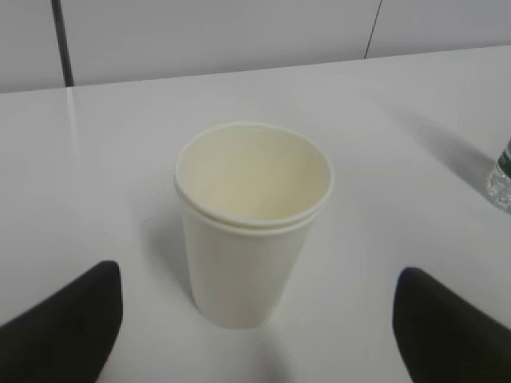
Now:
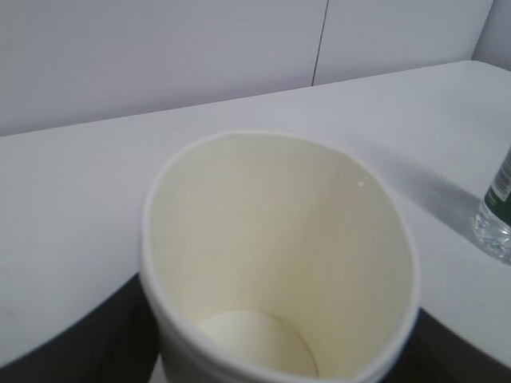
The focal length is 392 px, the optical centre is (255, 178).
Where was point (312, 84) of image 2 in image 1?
[365, 56]
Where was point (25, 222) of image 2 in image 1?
[135, 145]
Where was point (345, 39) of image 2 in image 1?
[400, 17]
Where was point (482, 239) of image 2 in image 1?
[492, 194]
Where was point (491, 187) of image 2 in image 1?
[504, 152]
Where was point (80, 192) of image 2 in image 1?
[172, 129]
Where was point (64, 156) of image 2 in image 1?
[158, 102]
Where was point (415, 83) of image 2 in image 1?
[465, 62]
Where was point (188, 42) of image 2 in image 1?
[258, 15]
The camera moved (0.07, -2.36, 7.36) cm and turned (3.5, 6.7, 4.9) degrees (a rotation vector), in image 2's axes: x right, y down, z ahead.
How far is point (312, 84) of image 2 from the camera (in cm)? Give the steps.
In image 1: (365, 56)
Lens distortion: small
Without the rotation = (365, 56) rotated by (-3.5, -6.7, -4.9) degrees = (306, 78)
Shift in x = 306 - 312 = -6 px, too small to triangulate
Depth ~ 50.3 cm
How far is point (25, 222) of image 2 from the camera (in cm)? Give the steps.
In image 1: (135, 145)
Lens distortion: small
Without the rotation = (135, 145) rotated by (-3.5, -6.7, -4.9) degrees = (82, 181)
Shift in x = 82 - 25 = 57 px
Pixels from centre = 82 - 255 = -173 px
Depth = (focal length * move right - pixels from centre * move ahead) / shift = (392 * 0.07 - (-173) * 7.36) / 57 = (27.44 - (-1273.28)) / 57 = 1300.72 / 57 = 22.8 cm
